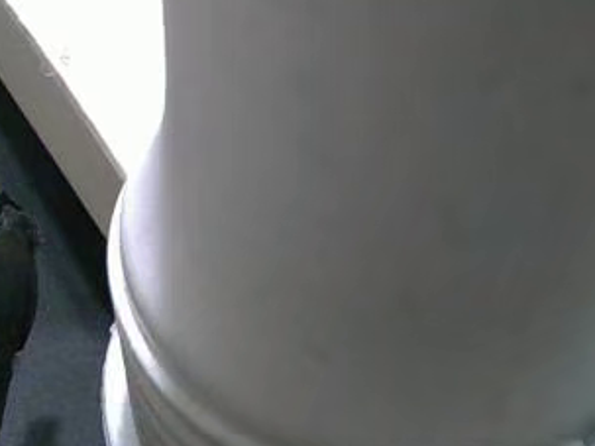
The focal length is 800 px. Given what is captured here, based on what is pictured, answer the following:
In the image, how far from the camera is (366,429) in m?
0.060

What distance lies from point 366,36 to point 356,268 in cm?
1.6

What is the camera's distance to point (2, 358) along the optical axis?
0.289ft

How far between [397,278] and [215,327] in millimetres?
15

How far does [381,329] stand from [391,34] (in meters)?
0.021

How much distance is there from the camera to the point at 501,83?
0.161 feet

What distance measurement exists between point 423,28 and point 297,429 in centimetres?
3.1

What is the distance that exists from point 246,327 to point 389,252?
0.48 inches

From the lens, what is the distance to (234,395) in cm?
6.2

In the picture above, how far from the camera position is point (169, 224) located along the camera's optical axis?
0.063 meters

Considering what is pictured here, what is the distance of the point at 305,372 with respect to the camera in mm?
59

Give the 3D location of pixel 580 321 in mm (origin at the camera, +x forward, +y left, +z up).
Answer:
(60, -20, -7)

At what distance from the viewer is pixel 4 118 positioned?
16.8 centimetres

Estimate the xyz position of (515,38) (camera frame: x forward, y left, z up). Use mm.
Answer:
(47, -13, 11)

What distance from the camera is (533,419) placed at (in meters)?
0.064

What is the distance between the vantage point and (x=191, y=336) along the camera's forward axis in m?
0.063

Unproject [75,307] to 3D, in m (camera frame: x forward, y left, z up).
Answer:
(0.140, 0.039, -0.015)
